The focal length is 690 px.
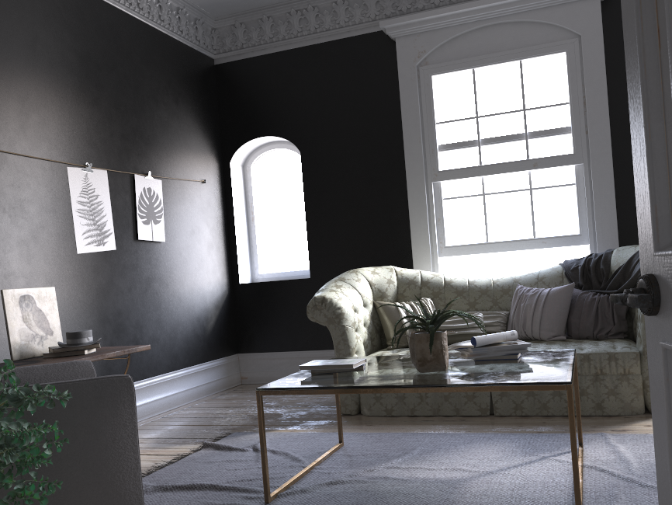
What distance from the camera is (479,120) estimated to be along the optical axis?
6.49 m

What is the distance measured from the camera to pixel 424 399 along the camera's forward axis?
5024 millimetres

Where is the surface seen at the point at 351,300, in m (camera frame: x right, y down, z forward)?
(0.13, 0.39, 5.53)

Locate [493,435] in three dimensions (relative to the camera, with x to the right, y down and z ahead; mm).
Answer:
(982, 1142, 4253)

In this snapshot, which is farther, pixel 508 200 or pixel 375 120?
pixel 375 120

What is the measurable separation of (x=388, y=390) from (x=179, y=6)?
513cm

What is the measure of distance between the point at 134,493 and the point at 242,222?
549cm

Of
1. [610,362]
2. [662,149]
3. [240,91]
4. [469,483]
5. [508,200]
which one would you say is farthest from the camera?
[240,91]

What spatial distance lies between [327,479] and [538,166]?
12.6 ft

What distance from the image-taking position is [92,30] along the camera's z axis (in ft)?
18.6

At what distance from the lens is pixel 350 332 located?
17.4 feet

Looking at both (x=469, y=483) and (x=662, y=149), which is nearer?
(x=662, y=149)

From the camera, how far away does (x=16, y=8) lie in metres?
4.91

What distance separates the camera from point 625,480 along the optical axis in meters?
3.20

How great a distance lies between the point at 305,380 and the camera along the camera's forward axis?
11.2 feet

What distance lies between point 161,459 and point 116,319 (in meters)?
1.62

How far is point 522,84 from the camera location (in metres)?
6.35

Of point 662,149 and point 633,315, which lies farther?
point 633,315

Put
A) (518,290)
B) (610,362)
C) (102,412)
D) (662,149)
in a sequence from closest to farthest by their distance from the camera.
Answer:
(662,149) < (102,412) < (610,362) < (518,290)

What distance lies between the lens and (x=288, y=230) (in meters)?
7.61

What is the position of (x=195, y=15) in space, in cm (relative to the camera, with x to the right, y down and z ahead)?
(-143, -239, 709)

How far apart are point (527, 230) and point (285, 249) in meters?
2.64

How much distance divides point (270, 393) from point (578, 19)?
465 cm
